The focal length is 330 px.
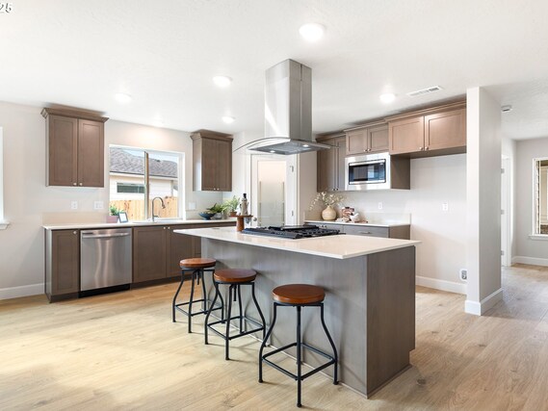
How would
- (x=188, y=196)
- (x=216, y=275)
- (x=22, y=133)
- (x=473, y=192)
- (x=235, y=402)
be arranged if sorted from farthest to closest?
(x=188, y=196) > (x=22, y=133) > (x=473, y=192) > (x=216, y=275) > (x=235, y=402)

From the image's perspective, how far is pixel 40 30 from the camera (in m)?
2.39

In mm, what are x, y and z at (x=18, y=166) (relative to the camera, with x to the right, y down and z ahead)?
(-3221, -486, 4183)

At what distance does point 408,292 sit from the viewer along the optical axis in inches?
93.6

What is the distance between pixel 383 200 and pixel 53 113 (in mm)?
4788

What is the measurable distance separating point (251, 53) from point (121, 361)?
2.65 m

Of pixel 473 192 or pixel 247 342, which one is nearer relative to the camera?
pixel 247 342

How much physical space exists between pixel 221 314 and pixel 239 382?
1189 millimetres

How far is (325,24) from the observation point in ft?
7.45

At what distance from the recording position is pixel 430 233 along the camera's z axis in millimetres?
4648

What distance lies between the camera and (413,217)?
4.84 m

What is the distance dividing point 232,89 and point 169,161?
2538 mm

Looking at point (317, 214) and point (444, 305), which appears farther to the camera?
point (317, 214)

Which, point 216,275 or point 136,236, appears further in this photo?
point 136,236

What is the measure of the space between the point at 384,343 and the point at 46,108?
4.66 meters

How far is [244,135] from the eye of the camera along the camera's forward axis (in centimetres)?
569

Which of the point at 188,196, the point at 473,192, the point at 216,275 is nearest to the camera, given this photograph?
the point at 216,275

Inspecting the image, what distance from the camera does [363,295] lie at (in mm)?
2023

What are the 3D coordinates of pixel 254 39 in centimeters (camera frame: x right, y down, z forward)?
(-15, -126, 250)

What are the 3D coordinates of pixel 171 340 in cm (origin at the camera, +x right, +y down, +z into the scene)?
(-89, 118, 289)

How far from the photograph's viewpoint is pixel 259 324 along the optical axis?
9.23ft

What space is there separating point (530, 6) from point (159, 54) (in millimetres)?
2667

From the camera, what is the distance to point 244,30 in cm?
237
